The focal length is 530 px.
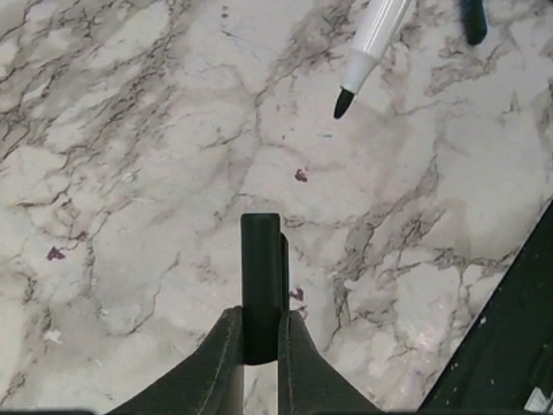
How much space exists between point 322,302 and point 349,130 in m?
0.12

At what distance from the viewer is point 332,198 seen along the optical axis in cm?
33.4

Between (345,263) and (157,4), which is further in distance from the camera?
(157,4)

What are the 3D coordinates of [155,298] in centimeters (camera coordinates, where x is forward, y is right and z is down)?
(28.7, -6.7, 5.0)

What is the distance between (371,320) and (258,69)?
0.19m

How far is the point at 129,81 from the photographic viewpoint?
13.79 inches

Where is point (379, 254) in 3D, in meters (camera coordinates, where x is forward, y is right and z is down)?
(0.321, 0.063, 0.029)

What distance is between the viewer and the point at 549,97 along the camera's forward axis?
40.5 centimetres

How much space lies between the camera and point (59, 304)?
0.28 metres

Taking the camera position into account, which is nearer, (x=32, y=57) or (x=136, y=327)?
(x=136, y=327)

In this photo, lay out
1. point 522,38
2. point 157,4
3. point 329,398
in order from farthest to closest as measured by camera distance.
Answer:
point 522,38 > point 157,4 > point 329,398

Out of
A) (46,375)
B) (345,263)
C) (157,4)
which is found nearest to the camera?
(46,375)

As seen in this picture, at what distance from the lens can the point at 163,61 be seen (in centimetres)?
36.2

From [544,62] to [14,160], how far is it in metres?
0.39

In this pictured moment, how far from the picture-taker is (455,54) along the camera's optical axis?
40.9 centimetres

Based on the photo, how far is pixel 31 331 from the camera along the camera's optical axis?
0.27m

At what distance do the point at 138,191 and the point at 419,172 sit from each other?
0.597 ft

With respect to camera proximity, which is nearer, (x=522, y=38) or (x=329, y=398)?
(x=329, y=398)

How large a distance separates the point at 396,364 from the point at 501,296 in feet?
0.28

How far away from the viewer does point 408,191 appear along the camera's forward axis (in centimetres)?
34.6

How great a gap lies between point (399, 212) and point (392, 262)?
0.116ft

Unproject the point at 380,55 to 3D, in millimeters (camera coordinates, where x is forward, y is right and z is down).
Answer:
(122, 24, -34)

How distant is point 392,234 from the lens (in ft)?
1.08
